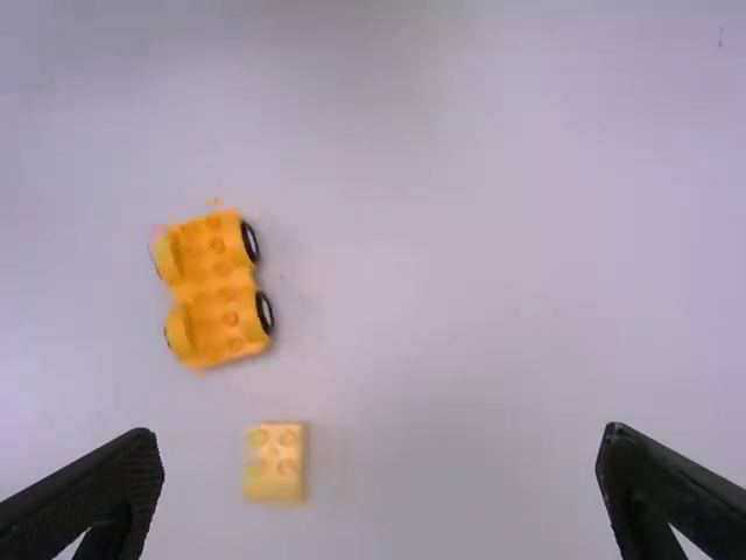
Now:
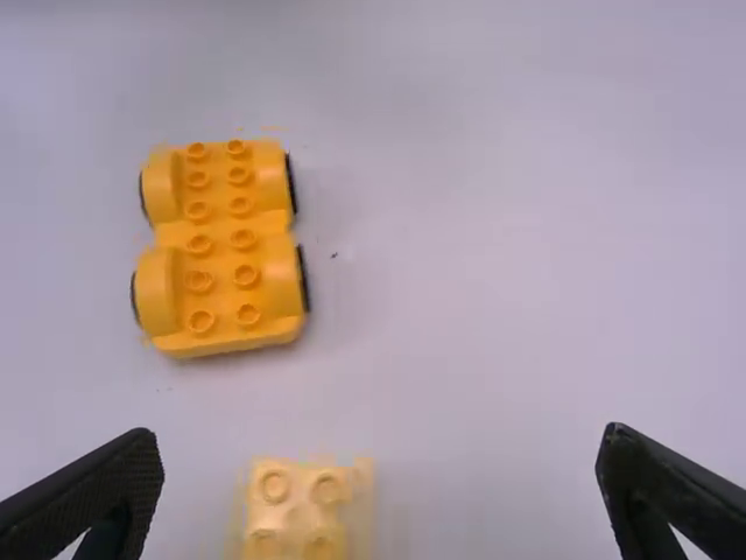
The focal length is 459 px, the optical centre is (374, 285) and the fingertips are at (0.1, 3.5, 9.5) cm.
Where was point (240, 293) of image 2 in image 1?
[228, 329]
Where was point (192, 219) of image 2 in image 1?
[192, 281]
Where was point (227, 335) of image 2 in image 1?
[225, 355]
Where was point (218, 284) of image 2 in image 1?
[214, 324]
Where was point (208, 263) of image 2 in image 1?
[206, 311]
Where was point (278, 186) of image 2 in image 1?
[240, 249]
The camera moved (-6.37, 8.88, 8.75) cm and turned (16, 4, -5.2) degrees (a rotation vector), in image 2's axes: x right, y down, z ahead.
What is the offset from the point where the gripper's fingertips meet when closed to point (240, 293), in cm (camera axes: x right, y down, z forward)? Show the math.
In image 1: (228, 329)
Lens distortion: small
Corrected for the turn = (228, 329) rotated by (-16, -4, 5.2) degrees = (171, 452)
Parallax in y = 452 - 293 = 159 px
Pixels from centre = 452 - 285 = 167 px
Depth = (focal length * move down - pixels from centre * move ahead) / parallax = (459 * 8.88 - 167 * 8.75) / 159 = (4075.92 - 1461.25) / 159 = 2614.67 / 159 = 16.4 cm
Right of the camera = (x - centre x) * depth / focal length = (240 - 374) * 16.4 / 459 = -4.8 cm
Down from the camera = (y - centre y) * depth / focal length = (293 - 285) * 16.4 / 459 = 0.3 cm
From the fingertips = (right, down, depth) - fingertips = (-4.8, 0.3, 16.4) - (0.1, 3.5, 9.5) = (-4.9, -3.2, 6.9) cm
Between the fingers? no
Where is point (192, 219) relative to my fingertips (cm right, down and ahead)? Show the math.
In image 1: (192, 281)
Lens distortion: small
Corrected for the turn = (192, 281) rotated by (-16, -4, 5.2) degrees = (142, 395)
Parallax in y = 395 - 219 = 176 px
Pixels from centre = 395 - 285 = 110 px
Depth = (focal length * move down - pixels from centre * move ahead) / parallax = (459 * 8.88 - 110 * 8.75) / 176 = (4075.92 - 962.5) / 176 = 3113.42 / 176 = 17.7 cm
Right of the camera = (x - centre x) * depth / focal length = (192 - 374) * 17.7 / 459 = -7.0 cm
Down from the camera = (y - centre y) * depth / focal length = (219 - 285) * 17.7 / 459 = -2.5 cm
From the fingertips = (right, down, depth) - fingertips = (-7.0, -2.5, 17.7) - (0.1, 3.5, 9.5) = (-7.1, -6.0, 8.2) cm
Between the fingers? no
